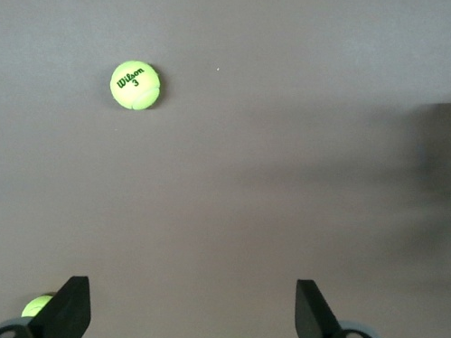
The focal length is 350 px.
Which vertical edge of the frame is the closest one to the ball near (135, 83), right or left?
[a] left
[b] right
a
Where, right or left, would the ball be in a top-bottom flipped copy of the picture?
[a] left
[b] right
a
